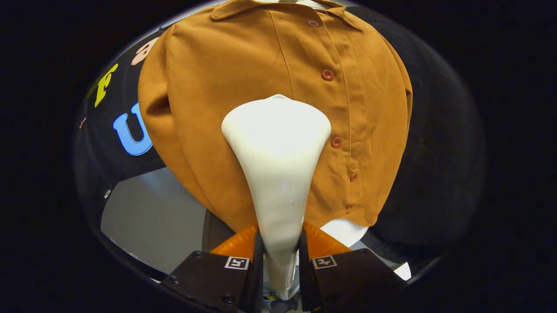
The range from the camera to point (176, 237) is 13.4 cm.
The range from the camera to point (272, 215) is 10.5 cm.
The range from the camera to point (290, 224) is 10.4 cm.
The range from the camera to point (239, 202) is 17.8 cm.
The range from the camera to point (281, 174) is 10.6 cm.
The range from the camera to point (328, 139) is 17.3 cm.
